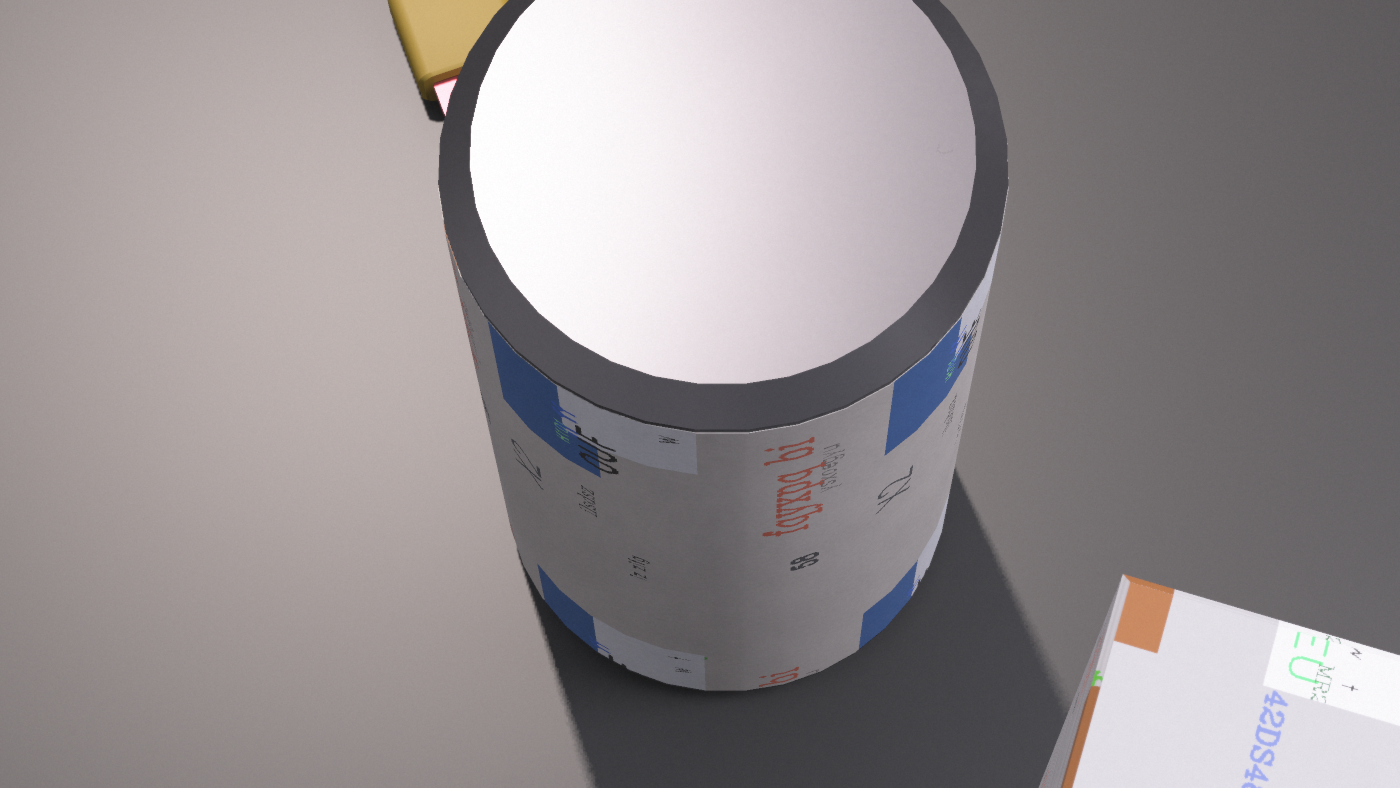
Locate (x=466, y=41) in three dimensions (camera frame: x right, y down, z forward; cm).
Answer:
(-3.6, -5.5, 48.8)

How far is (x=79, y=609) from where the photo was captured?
0.467 m

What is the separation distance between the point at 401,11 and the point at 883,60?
14.8cm

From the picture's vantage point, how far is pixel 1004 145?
361mm

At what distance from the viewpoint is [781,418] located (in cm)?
35.0

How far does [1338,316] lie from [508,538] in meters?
0.132

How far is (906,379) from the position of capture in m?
0.356

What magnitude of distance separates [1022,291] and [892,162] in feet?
0.424

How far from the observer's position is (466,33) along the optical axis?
48.9 cm

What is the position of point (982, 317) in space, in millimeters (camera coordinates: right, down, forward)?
(34, -9, 379)

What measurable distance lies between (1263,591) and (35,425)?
0.187 m

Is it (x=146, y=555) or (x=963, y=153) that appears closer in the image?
(x=963, y=153)

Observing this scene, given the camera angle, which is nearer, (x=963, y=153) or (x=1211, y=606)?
(x=1211, y=606)

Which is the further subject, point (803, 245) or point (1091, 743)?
point (803, 245)

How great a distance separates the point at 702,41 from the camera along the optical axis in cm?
36.2

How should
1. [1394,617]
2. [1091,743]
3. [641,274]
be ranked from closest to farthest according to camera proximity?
[1091,743], [641,274], [1394,617]

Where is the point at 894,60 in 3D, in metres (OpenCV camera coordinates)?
(0.022, -0.039, 0.361)

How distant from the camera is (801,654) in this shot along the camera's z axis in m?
0.444

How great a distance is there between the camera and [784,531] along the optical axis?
38.7cm

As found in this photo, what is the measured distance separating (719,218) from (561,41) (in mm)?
29

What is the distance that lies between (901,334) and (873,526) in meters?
0.057

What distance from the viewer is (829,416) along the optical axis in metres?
0.352

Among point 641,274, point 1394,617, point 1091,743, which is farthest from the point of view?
point 1394,617
